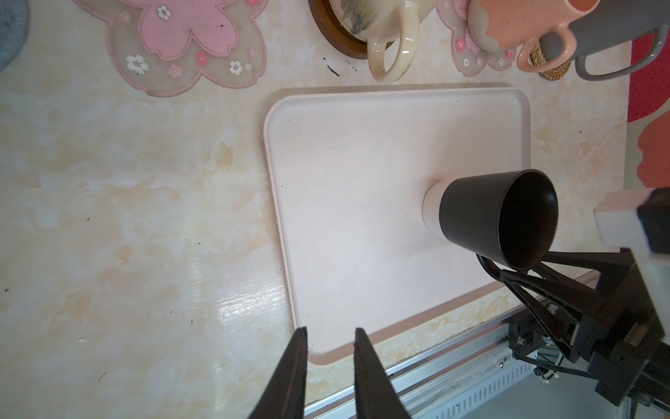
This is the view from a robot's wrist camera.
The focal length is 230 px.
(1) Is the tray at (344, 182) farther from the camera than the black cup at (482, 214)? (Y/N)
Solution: Y.
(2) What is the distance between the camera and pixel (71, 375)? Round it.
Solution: Roughly 19 centimetres.
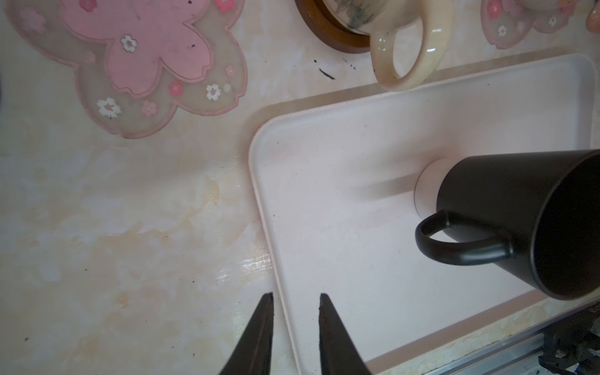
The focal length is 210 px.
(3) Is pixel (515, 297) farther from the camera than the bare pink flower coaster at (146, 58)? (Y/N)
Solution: Y.
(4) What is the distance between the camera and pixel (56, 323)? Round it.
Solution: Roughly 17 centimetres.
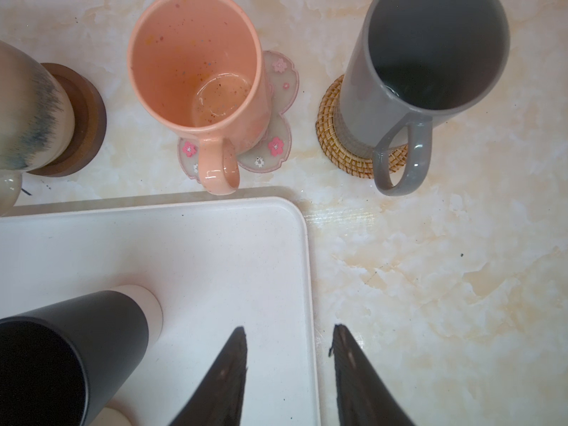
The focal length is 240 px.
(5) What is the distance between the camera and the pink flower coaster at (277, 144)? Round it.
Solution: Roughly 25 centimetres.
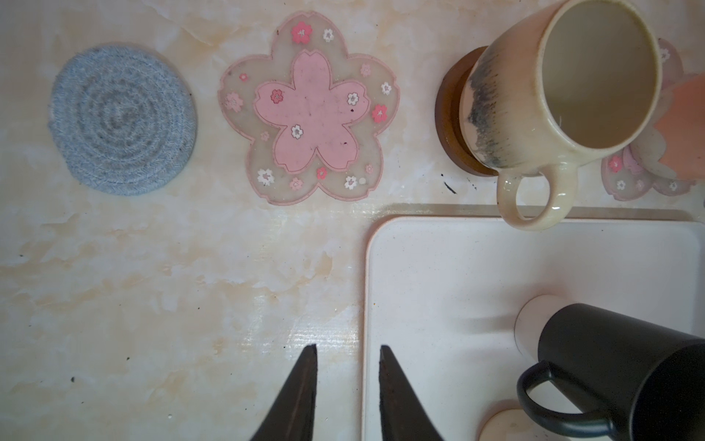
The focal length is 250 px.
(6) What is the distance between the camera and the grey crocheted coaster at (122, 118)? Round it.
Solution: Roughly 19 centimetres.
